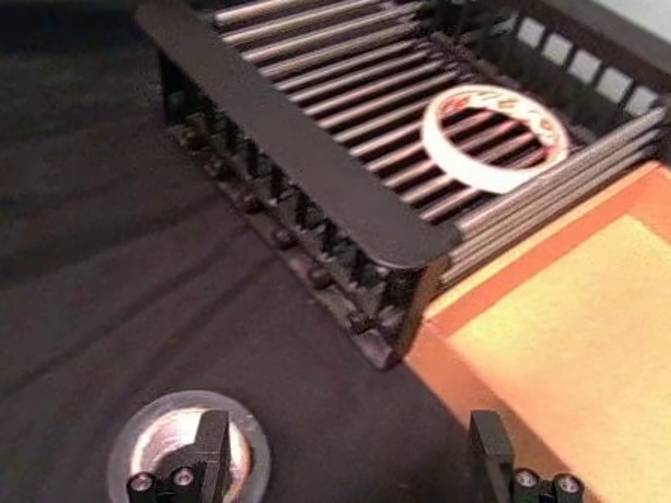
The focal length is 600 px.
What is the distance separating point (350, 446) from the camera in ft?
0.84

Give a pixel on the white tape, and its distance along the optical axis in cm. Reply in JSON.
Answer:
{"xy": [496, 137], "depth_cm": 40.2}

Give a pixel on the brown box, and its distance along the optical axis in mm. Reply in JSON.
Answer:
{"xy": [643, 335], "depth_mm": 312}

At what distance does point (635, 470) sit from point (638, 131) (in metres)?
0.17

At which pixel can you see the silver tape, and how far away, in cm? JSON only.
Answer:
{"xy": [245, 431], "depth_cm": 23.1}

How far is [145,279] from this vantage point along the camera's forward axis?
0.996 ft

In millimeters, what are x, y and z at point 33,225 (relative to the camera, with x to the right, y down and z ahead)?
(-164, -14, 319)

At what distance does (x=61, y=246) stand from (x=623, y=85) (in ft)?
1.32

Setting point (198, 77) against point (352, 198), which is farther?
point (198, 77)

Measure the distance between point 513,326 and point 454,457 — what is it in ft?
0.26

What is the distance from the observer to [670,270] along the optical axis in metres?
0.35

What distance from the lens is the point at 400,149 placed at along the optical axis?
0.37m

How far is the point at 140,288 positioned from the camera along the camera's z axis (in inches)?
11.77

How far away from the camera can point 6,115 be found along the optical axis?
37.7cm

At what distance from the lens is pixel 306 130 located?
25.9 centimetres

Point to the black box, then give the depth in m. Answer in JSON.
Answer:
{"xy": [281, 122], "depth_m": 0.262}

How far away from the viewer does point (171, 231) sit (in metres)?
0.33

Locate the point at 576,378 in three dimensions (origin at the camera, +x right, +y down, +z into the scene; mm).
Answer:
(118, 62, 290)

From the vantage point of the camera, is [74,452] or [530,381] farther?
[530,381]

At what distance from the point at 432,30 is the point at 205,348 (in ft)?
1.03

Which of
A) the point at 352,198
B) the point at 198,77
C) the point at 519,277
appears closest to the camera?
the point at 352,198
